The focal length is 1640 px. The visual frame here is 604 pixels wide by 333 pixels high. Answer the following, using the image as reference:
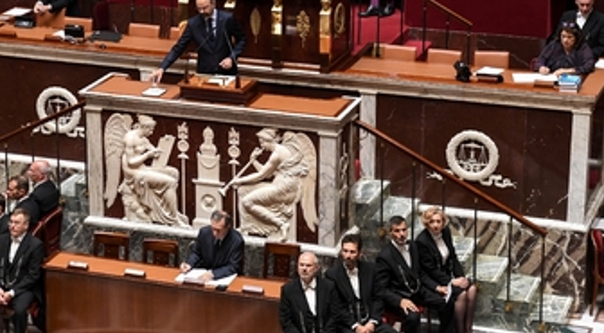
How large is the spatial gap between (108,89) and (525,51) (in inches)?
157

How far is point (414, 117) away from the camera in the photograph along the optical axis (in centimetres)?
1340

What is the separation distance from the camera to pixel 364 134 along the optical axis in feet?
44.6

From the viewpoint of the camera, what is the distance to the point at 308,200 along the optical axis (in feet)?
41.0

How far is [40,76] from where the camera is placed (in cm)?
1451

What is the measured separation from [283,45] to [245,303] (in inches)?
109

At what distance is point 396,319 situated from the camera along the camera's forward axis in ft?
39.2

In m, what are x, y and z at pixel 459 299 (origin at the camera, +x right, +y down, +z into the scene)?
(1.16, 0.98, 12.16)

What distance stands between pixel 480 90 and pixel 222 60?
208cm

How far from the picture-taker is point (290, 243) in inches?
490

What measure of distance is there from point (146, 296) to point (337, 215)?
63.0 inches

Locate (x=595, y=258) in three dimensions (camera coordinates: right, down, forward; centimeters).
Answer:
(232, 73, 1312)

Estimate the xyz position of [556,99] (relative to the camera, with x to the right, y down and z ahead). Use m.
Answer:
(1.98, -0.52, 12.91)

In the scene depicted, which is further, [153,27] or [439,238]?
[153,27]

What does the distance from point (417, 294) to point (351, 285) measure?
736 mm

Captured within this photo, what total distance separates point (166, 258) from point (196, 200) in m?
0.51

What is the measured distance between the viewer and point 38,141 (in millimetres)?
14584

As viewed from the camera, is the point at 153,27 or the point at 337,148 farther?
the point at 153,27

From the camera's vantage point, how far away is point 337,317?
37.3 feet

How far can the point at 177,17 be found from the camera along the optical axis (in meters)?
16.1
